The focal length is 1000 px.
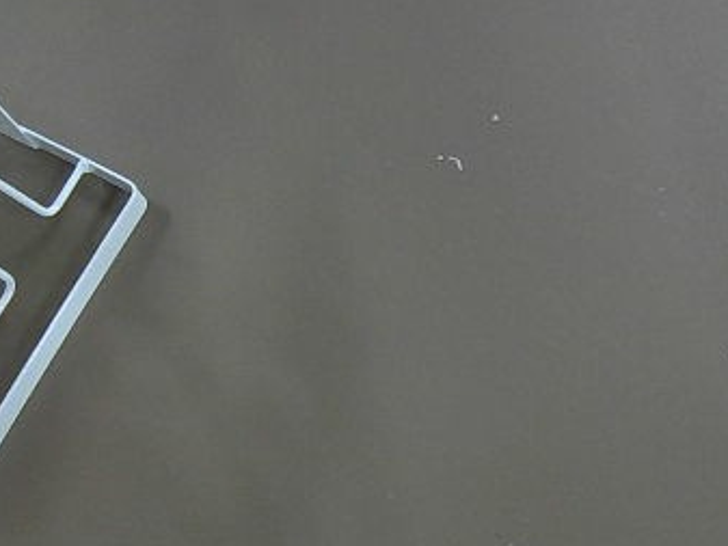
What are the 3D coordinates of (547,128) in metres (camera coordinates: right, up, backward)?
(0.077, 0.060, -0.422)

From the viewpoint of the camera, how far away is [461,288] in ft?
1.321

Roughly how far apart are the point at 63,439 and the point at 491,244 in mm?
185

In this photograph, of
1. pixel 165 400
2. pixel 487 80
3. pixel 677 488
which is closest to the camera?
pixel 677 488

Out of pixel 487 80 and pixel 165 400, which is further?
pixel 487 80

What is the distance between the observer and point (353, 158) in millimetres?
425

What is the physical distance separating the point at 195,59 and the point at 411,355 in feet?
0.525

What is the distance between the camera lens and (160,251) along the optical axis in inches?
16.48

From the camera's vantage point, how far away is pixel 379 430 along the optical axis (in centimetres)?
38.7

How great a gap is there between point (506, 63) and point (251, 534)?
8.71 inches

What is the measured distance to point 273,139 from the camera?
1.412ft

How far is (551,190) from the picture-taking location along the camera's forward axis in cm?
41.3

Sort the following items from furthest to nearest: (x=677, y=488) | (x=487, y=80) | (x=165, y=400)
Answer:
(x=487, y=80), (x=165, y=400), (x=677, y=488)

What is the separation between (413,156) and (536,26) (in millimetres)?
80

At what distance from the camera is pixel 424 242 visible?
410mm

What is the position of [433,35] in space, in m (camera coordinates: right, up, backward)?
(0.030, 0.101, -0.440)

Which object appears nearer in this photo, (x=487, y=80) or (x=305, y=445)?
(x=305, y=445)

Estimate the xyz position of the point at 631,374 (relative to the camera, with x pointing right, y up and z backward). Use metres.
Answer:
(0.105, -0.039, -0.385)

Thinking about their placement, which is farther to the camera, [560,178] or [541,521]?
[560,178]

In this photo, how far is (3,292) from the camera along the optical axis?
0.411m

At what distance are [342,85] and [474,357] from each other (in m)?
0.131

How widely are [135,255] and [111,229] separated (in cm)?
1.5

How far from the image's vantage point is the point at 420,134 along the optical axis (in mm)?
426
